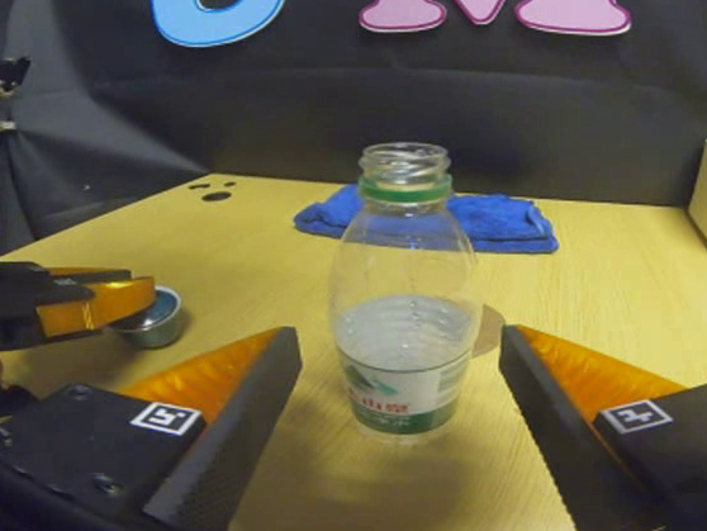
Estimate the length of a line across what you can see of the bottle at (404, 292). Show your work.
Actual span ~ 6.2 cm
Opposite edges: (331, 292), (475, 292)
Span in pixels = 475 - 331 = 144 px
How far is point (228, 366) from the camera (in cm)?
10.9
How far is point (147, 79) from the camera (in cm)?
56.6
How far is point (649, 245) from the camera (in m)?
0.459
